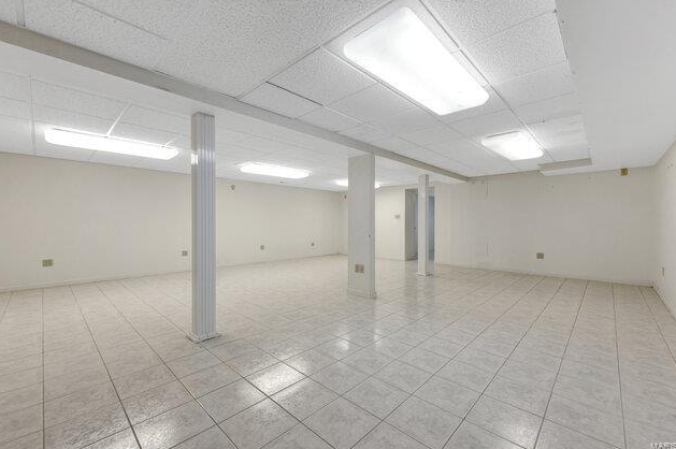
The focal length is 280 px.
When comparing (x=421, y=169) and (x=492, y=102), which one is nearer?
(x=492, y=102)

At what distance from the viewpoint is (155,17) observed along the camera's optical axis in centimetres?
173

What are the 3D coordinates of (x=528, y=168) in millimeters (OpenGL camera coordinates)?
(4318, 1284, -6366)

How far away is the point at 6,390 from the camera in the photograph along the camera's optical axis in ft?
7.11

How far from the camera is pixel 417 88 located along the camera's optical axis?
2569 mm

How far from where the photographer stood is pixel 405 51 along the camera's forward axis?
2047 mm

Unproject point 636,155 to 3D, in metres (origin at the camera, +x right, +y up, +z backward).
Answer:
(5.00, 1.16, -4.69)

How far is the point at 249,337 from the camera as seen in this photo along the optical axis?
314 cm

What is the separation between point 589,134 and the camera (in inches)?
145

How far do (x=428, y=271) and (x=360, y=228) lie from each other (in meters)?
3.13

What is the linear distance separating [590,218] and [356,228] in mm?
5476

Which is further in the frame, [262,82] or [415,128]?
[415,128]

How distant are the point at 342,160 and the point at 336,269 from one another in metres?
3.49

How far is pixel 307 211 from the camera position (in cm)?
1039

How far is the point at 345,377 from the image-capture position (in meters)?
2.33

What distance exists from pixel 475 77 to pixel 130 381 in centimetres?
381

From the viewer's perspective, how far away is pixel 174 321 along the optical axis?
3.64 metres

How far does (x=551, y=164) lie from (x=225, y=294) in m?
6.94

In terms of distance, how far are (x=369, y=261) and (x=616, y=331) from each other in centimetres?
317

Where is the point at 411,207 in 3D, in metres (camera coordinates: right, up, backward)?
(2.57, 0.59, -9.85)

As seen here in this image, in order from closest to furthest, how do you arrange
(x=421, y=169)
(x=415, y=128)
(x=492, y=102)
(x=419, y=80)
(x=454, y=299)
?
1. (x=419, y=80)
2. (x=492, y=102)
3. (x=415, y=128)
4. (x=454, y=299)
5. (x=421, y=169)

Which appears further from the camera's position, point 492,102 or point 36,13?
point 492,102

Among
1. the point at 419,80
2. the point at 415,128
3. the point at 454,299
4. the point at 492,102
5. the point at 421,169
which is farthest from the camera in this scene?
the point at 421,169
